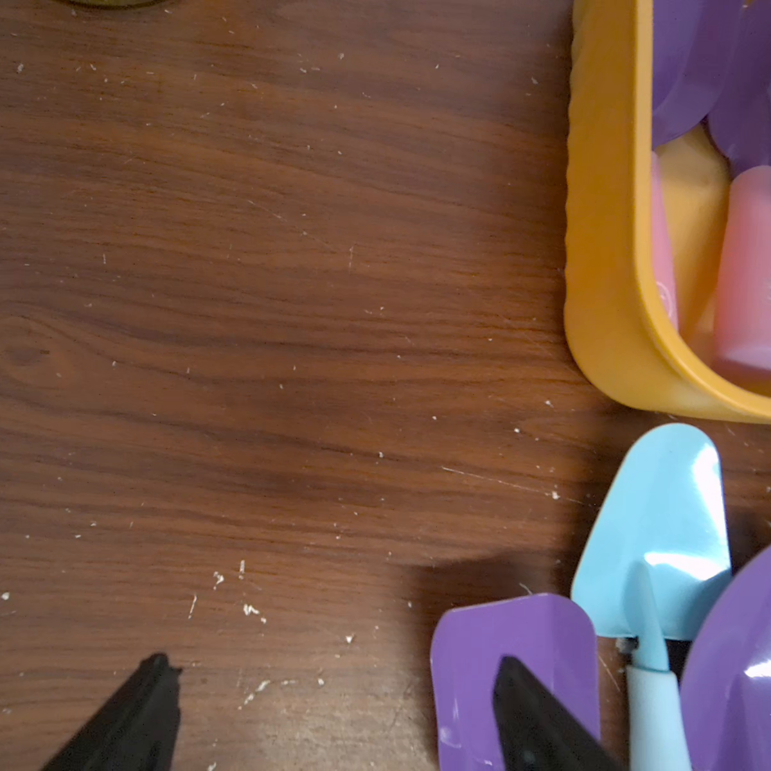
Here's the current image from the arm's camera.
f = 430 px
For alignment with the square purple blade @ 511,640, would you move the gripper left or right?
Right.
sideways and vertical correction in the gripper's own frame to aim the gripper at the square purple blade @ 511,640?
Right by 0.075 m, down by 0.072 m.
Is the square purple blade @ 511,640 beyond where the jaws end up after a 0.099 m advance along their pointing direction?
no
